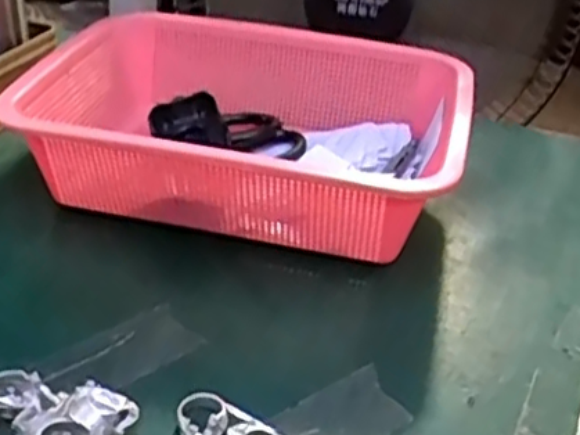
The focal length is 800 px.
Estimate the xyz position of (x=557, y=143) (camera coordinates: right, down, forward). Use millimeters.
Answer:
(217, -60, 651)

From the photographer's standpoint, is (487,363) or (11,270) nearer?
(487,363)

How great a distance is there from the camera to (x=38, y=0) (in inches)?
76.19

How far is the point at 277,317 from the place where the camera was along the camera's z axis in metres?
0.469

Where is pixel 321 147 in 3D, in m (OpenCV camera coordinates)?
(0.023, -0.051, 0.586)

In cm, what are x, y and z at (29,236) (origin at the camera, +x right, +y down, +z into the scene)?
(-17.3, 1.2, 52.8)

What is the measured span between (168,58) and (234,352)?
0.298 metres

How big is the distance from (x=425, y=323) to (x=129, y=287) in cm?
18.2

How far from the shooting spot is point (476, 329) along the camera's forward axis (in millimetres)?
472

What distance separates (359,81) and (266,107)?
0.087 metres

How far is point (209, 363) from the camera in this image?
43.8cm

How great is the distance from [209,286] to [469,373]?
6.37 inches

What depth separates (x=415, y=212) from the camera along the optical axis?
473 millimetres

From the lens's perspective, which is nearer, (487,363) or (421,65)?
(487,363)

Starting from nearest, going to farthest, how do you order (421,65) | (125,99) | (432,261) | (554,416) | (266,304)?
(554,416) < (266,304) < (432,261) < (421,65) < (125,99)

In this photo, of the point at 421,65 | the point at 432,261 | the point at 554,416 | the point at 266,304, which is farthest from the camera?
the point at 421,65

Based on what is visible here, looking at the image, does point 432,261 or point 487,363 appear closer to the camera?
point 487,363

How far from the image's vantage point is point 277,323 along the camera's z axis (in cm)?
46.5

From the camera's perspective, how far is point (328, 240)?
50.7cm

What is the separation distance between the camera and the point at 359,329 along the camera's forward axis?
470 millimetres

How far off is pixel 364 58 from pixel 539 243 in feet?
0.619

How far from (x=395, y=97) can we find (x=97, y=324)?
28.8 centimetres

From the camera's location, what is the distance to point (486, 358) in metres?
0.454
